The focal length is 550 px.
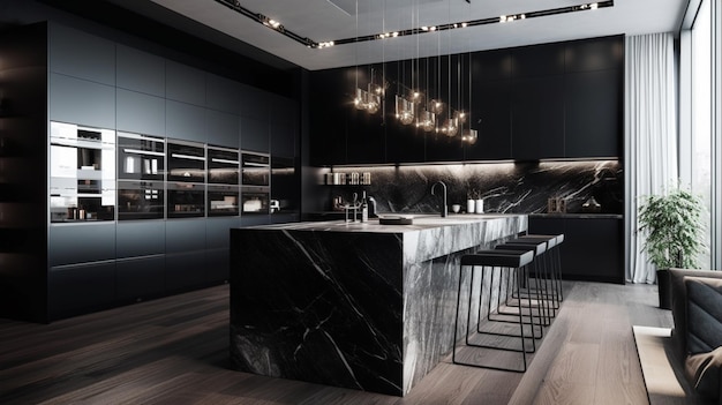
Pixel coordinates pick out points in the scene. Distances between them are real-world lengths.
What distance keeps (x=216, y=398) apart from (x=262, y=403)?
0.27 meters

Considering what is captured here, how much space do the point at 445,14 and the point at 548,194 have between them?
295 centimetres

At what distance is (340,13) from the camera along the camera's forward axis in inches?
244

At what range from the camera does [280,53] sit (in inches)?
310

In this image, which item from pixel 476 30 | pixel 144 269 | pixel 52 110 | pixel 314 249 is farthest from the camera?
pixel 476 30

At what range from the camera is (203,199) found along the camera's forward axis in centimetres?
659

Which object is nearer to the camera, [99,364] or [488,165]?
[99,364]

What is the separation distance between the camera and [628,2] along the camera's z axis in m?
5.93

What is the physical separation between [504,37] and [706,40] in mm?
2296

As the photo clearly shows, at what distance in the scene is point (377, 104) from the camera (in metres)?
4.85

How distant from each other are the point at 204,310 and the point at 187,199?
1565 mm

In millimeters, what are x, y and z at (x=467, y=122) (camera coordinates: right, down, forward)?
(1470, -1097, 7602)

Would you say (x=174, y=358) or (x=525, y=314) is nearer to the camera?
(x=174, y=358)

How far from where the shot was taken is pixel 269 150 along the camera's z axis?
790cm

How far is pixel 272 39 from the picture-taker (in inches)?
283

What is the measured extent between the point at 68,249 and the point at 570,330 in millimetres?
4427

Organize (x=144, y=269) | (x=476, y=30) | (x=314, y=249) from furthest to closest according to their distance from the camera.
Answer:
1. (x=476, y=30)
2. (x=144, y=269)
3. (x=314, y=249)

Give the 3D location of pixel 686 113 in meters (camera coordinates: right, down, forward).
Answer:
(4.02, -1.10, 6.80)

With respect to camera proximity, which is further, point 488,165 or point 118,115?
point 488,165

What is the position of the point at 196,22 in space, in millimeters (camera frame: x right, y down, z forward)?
(-1929, -2112, 6473)

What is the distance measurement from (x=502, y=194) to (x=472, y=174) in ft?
1.77

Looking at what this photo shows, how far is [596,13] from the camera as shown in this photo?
6.21 m

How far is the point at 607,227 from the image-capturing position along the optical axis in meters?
6.93
